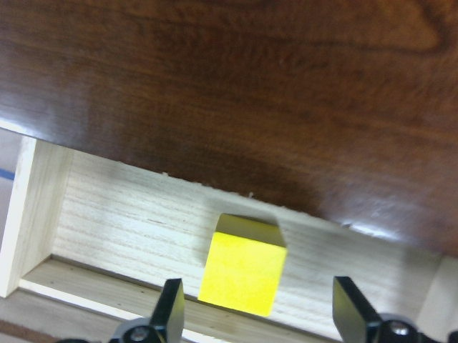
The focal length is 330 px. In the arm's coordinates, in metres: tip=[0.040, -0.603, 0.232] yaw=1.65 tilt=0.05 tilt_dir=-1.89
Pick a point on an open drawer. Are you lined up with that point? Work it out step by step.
Open drawer: pixel (129, 221)
Going straight down, the gripper lands at: (253, 252)
Gap right in the image ≈ -0.099 m
Gap up in the image ≈ 0.009 m
Image right, in the arm's axes = (cos(yaw), sin(yaw)) = (cos(1.65), sin(1.65)) = (-0.079, 0.997)
Image up, in the arm's axes = (-sin(yaw), cos(yaw)) = (-0.997, -0.079)
Move = gap right × image right + gap up × image up = -0.099 × (-0.079, 0.997) + 0.009 × (-0.997, -0.079) = (-0.001, -0.099) m
New position = tip + move = (0.040, -0.603) + (-0.001, -0.099) = (0.039, -0.702) m
Distance to move = √((-0.001)² + (-0.099)²) = 0.099 m
Lined up (within 0.02 m)? 0.099 ≥ 0.02, so no
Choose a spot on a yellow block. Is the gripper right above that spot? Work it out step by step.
Yellow block: pixel (242, 275)
Going straight down, the gripper lands at: (253, 252)
Gap right in the image ≈ -0.007 m
Gap up in the image ≈ -0.015 m
Image right, in the arm's axes = (cos(yaw), sin(yaw)) = (cos(1.65), sin(1.65)) = (-0.079, 0.997)
Image up, in the arm's axes = (-sin(yaw), cos(yaw)) = (-0.997, -0.079)
Move = gap right × image right + gap up × image up = -0.007 × (-0.079, 0.997) + (-0.015) × (-0.997, -0.079) = (0.016, -0.006) m
New position = tip + move = (0.040, -0.603) + (0.016, -0.006) = (0.056, -0.609) m
Distance to move = √(0.016² + (-0.006)²) = 0.017 m
Lined up (within 0.02 m)? 0.017 < 0.02, so yes
